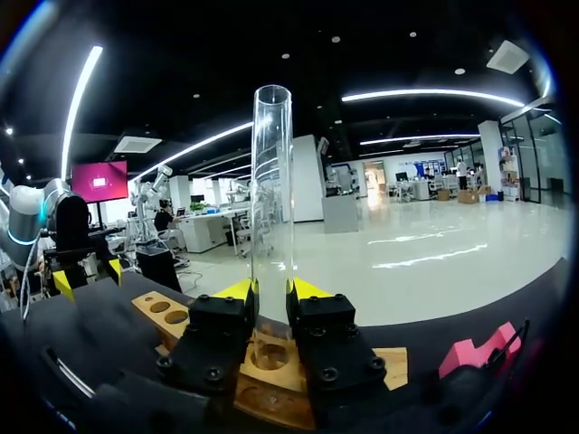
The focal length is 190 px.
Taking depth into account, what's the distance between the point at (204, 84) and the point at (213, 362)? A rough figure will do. 10ft.
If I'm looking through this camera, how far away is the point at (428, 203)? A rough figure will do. 14ft.
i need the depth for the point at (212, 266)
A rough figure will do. 9ft.
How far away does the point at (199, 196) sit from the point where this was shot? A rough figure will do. 15ft.
